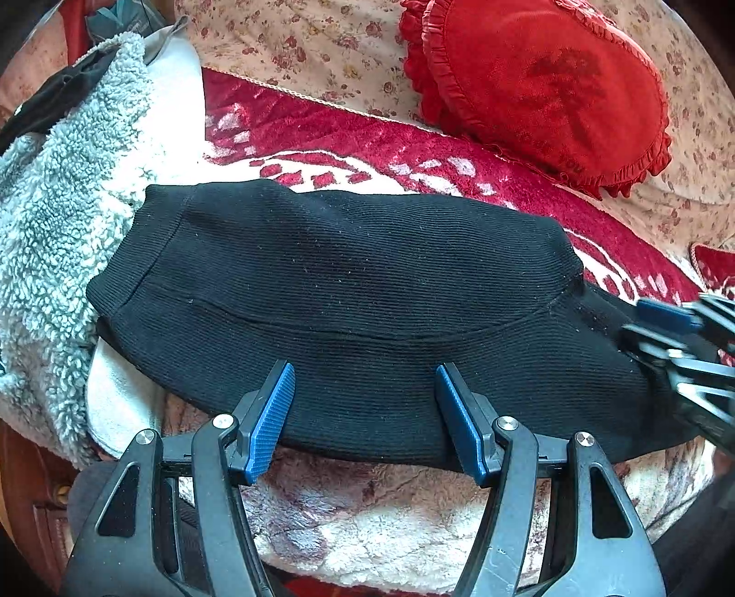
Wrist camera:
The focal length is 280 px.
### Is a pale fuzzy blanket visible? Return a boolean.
true

